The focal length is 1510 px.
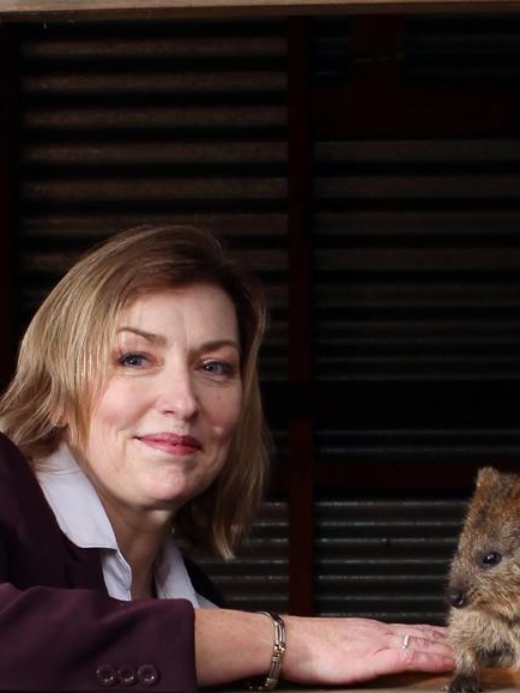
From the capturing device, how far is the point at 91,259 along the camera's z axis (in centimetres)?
304

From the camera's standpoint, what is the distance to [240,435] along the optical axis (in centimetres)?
339

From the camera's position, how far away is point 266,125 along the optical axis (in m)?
7.96

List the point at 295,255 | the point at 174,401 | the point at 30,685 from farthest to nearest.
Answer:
the point at 295,255, the point at 174,401, the point at 30,685

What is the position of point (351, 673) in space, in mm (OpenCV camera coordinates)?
(151, 536, 2461)

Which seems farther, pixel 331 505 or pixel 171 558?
pixel 331 505

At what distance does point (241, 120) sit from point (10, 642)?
6093mm

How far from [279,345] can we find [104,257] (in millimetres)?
5003

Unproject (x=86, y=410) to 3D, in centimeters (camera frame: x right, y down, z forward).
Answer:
(-34, 12, 292)

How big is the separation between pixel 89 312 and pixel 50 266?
515 centimetres

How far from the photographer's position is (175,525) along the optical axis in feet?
11.8

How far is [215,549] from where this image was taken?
3540mm

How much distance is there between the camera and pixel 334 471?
7786 millimetres

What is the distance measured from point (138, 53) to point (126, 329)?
208 inches

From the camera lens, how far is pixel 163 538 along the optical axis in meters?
3.23

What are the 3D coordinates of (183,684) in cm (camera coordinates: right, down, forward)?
(-11, 48, 215)

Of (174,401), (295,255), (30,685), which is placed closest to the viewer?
(30,685)

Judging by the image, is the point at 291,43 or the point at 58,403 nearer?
the point at 58,403

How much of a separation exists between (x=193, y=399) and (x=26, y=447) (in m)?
0.37

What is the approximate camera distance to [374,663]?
2467 mm

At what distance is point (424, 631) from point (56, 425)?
0.84m

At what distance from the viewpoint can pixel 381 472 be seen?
25.6 feet

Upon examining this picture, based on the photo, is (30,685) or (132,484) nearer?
(30,685)
